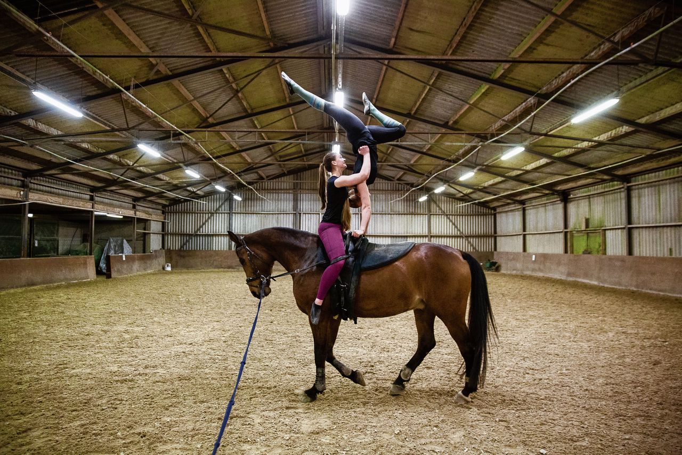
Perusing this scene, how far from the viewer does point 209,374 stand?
12.4 ft

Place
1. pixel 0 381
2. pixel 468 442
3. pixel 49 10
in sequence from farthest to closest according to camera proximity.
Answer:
pixel 49 10 → pixel 0 381 → pixel 468 442

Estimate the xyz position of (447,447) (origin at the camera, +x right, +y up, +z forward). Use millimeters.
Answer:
(804, -1662, 2367)

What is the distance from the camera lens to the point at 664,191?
11.6 metres

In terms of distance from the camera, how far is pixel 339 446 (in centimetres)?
236

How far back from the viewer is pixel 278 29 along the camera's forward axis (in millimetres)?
8570

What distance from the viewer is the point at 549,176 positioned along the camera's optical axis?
15531mm

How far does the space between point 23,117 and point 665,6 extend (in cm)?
1492

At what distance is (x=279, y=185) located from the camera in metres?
22.1

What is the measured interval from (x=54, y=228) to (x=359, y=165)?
23995mm

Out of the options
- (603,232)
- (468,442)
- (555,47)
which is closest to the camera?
(468,442)

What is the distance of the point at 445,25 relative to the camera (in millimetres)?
7418

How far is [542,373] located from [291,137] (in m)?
15.8

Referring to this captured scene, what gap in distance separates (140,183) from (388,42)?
14136 mm

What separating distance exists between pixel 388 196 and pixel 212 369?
19.4 metres

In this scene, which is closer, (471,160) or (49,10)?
(49,10)

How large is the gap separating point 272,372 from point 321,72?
35.8 ft

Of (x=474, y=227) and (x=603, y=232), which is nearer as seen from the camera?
(x=603, y=232)

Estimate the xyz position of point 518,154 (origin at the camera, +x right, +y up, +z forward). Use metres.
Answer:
(7.73, 3.16, 13.62)

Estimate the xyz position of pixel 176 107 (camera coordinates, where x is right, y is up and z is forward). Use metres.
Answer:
(-5.54, 4.03, 10.55)

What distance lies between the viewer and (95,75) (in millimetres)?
7543

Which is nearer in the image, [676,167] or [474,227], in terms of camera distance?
[676,167]

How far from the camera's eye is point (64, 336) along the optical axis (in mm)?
5340
